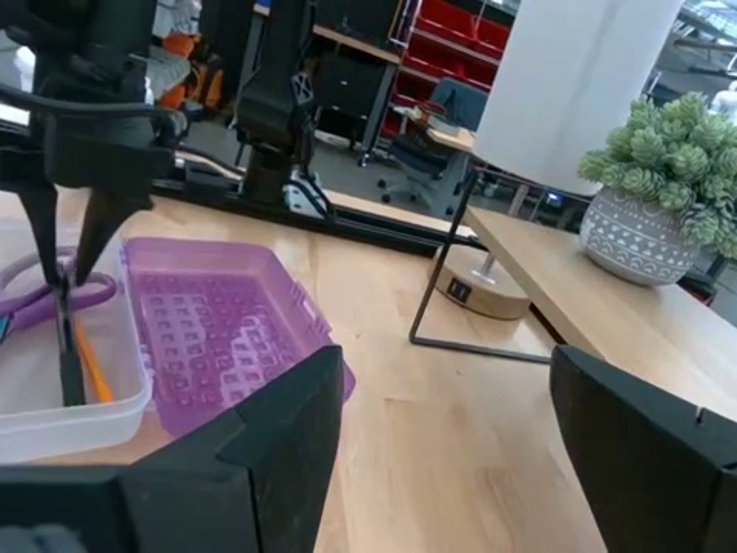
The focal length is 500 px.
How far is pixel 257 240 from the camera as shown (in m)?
0.576

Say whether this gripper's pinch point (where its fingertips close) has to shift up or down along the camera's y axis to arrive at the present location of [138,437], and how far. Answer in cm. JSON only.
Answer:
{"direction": "down", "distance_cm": 7.5}

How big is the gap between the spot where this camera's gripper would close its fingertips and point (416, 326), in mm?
377

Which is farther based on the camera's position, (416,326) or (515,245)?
(416,326)

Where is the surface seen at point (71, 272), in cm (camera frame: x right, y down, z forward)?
(-20.9, -0.3, 36.0)

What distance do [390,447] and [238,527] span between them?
1.018 feet

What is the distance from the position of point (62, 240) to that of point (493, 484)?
0.373m

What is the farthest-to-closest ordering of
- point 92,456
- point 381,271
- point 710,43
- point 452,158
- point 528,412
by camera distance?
1. point 710,43
2. point 452,158
3. point 381,271
4. point 528,412
5. point 92,456

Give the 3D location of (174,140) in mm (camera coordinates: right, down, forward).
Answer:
(-110, -77, 289)

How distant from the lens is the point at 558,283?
0.330 metres

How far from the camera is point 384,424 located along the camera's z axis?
1.216ft

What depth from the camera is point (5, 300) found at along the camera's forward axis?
1.128 feet

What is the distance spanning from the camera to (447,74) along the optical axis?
3.598 metres

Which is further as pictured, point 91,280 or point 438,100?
point 438,100

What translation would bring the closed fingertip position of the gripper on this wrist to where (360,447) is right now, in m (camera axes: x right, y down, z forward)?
(-0.023, 0.099, 0.233)

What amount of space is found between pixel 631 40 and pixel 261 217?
44.6 cm

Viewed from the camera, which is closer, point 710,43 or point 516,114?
point 516,114

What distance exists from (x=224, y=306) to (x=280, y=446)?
0.385 m

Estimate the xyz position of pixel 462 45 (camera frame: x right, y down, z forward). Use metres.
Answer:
(0.704, -1.712, 3.625)

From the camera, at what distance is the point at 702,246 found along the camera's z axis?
34.6 cm

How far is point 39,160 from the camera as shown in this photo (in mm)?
301

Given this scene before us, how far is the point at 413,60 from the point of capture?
361.9cm

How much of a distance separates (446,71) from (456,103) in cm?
47.0

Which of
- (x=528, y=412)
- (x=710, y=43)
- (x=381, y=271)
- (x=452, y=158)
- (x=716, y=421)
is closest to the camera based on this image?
(x=716, y=421)

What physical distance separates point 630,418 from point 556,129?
0.470 m

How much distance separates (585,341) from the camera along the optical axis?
0.868 ft

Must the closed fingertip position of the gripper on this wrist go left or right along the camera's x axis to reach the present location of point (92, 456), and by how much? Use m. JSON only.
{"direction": "left", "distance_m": 0.167}
